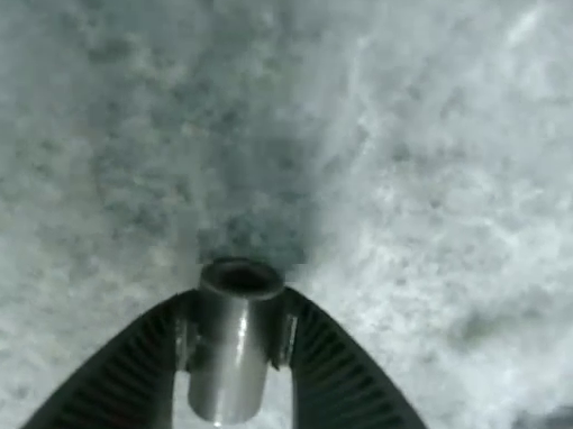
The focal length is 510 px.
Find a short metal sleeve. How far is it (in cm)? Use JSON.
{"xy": [229, 359], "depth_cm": 11.1}
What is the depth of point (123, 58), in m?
0.110
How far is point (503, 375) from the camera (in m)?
0.135
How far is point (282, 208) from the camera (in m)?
0.121
